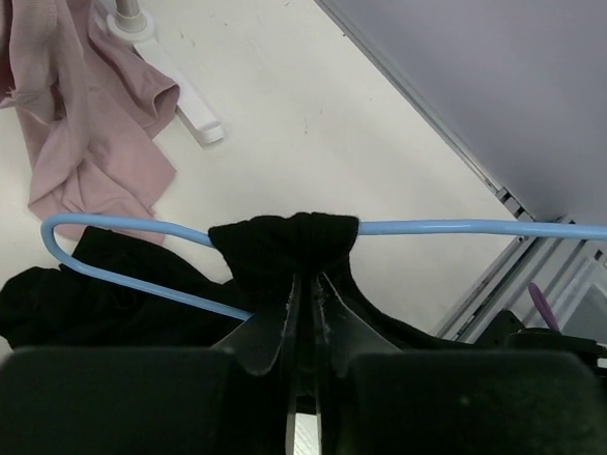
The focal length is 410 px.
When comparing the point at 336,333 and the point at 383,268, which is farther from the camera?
the point at 383,268

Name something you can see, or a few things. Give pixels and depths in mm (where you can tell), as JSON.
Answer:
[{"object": "hanger bar", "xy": [449, 227]}, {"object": "bunched black strap", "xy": [292, 244], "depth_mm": 131}]

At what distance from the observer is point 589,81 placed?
1.605ft

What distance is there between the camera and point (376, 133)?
0.570 m

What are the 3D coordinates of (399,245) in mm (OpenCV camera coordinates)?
(122, 22, 510)

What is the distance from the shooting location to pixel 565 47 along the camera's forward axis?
1.601 ft

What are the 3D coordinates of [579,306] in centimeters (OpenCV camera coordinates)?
(39.1, 11.1, 55.4)

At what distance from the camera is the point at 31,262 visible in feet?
1.286

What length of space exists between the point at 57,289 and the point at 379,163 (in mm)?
401

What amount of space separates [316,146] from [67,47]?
0.306 metres

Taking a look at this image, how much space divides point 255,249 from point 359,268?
1.179 ft

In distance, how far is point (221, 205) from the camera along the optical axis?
466 millimetres

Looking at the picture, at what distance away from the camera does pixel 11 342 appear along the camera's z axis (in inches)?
13.17

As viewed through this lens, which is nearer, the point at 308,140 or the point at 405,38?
the point at 308,140

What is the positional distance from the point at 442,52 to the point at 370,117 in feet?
0.545

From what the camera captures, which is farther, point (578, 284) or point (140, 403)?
point (578, 284)

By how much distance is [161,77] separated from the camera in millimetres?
474

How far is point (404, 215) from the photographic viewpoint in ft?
1.739
